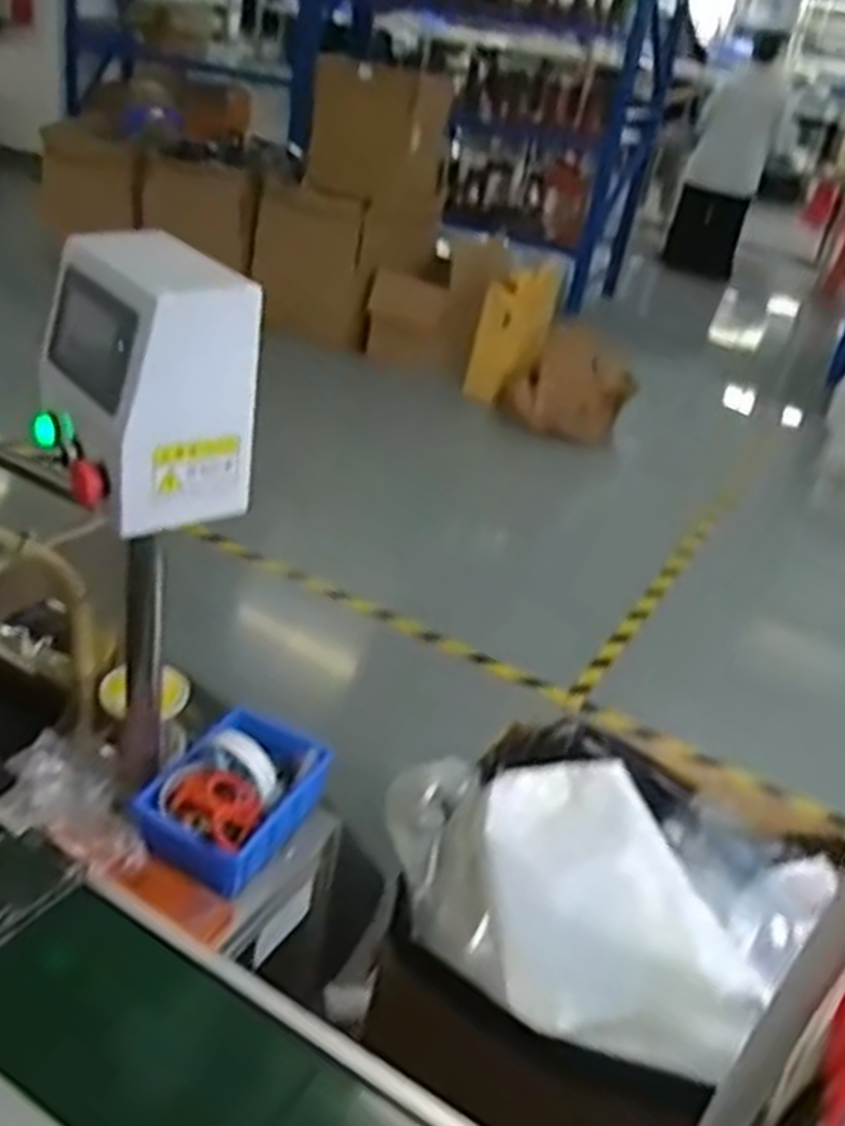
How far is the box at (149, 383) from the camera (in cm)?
88.2
